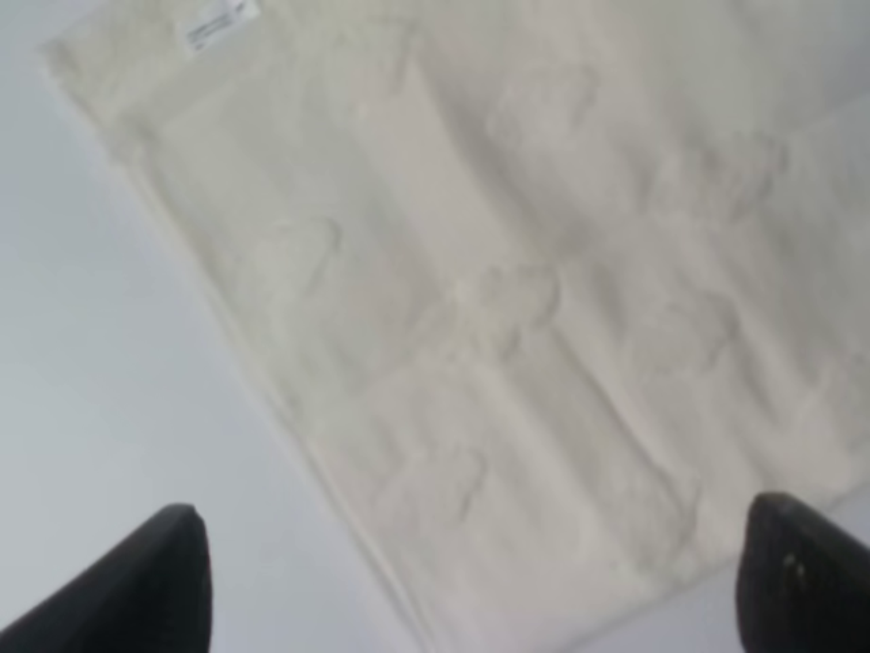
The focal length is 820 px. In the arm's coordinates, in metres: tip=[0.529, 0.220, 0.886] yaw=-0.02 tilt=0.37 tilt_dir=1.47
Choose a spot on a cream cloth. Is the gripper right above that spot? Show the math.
Cream cloth: pixel (530, 255)
Going straight down, the gripper lands at: (438, 407)
Gap right in the picture: about 0.030 m
Gap up in the picture: about 0.049 m
Picture right, in the arm's axes = (cos(yaw), sin(yaw)) = (cos(-0.02), sin(-0.02)) = (1.000, -0.020)
Picture up, in the arm's axes = (-sin(yaw), cos(yaw)) = (0.020, 1.000)
Move = gap right * picture right + gap up * picture up = 0.030 * (1.000, -0.020) + 0.049 * (0.020, 1.000) = (0.031, 0.048) m
New position = tip + move = (0.529, 0.220) + (0.031, 0.048) = (0.560, 0.268) m
Distance to move = sqrt(0.031^2 + 0.048^2) = 0.057 m
Lined up (within 0.02 m)? 0.057 >= 0.02, so no
